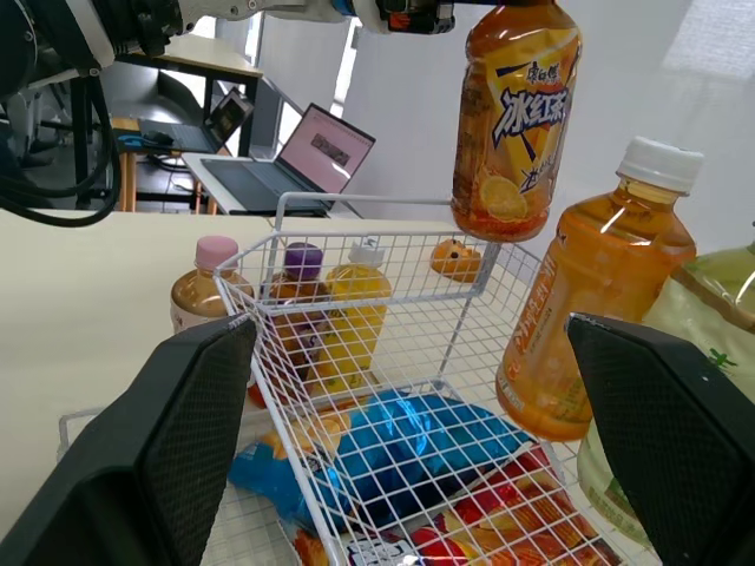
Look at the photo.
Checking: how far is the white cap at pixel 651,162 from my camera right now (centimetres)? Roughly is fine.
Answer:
about 18 centimetres
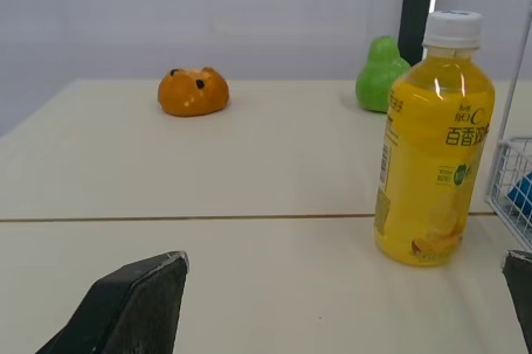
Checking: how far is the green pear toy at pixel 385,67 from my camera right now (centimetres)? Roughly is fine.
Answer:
about 55 centimetres
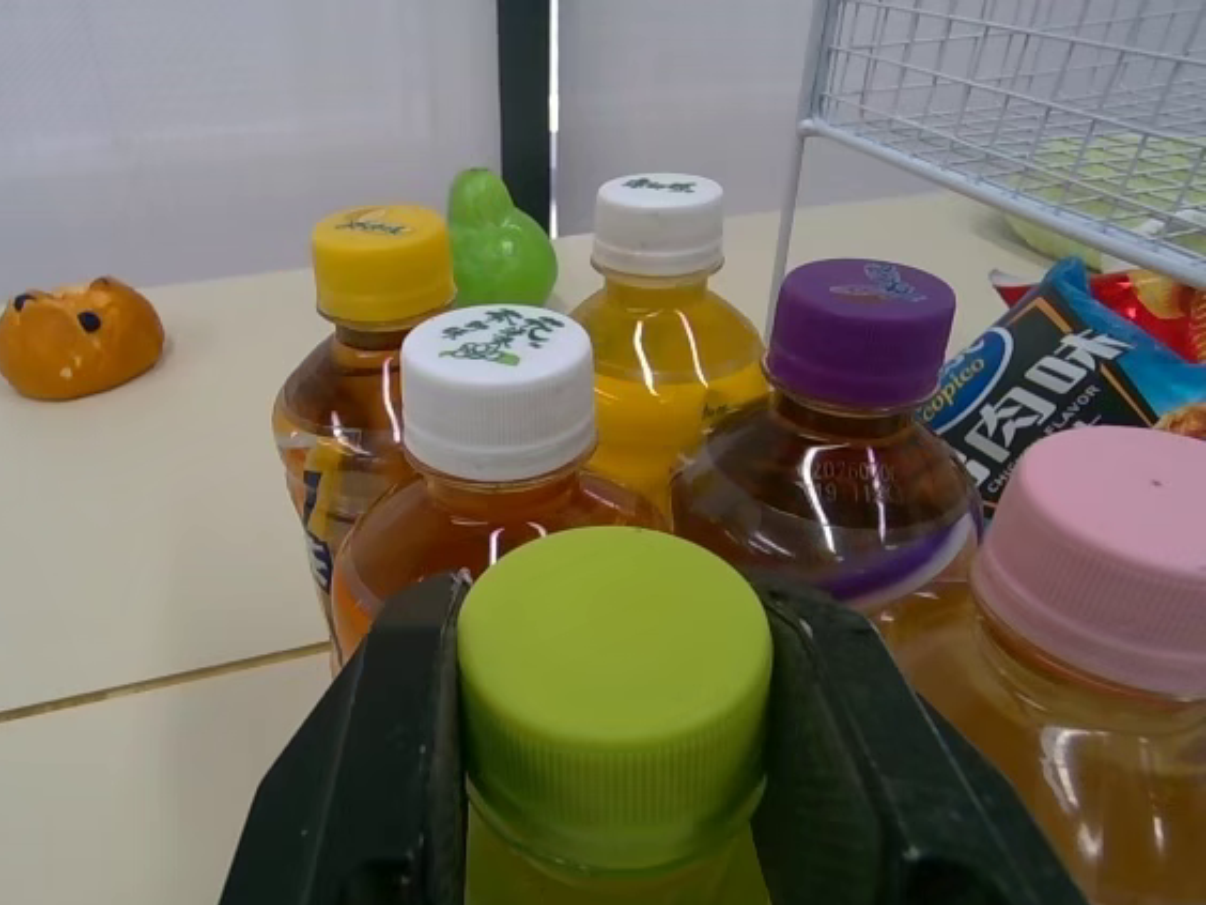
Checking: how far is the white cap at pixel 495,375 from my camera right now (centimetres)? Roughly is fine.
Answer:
about 12 centimetres
